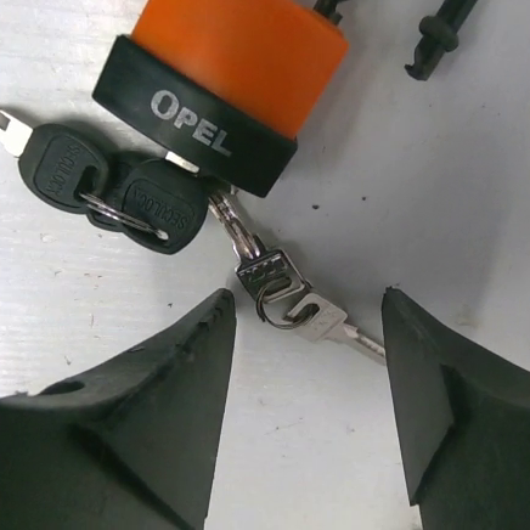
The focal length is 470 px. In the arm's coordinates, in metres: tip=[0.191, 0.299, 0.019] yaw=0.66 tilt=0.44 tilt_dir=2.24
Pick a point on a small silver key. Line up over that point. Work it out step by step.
Small silver key: at (327, 323)
Spot straight below the gripper: (309, 297)
Offset right in the image ≈ 0.006 m
Offset up in the image ≈ -0.009 m
Image right, in the arm's axes = (cos(yaw), sin(yaw)) = (cos(0.66), sin(0.66)) = (0.790, 0.613)
Image up, in the arm's axes = (-sin(yaw), cos(yaw)) = (-0.613, 0.790)
Move = offset right * image right + offset up * image up = 0.006 * (0.790, 0.613) + (-0.009) * (-0.613, 0.790) = (0.010, -0.003) m
Goal = tip + move = (0.191, 0.299) + (0.010, -0.003) = (0.201, 0.296) m
Length of the move = sqrt(0.010^2 + (-0.003)^2) = 0.010 m
Lined up before the move (within 0.02 m)? 0.010 < 0.02, so yes
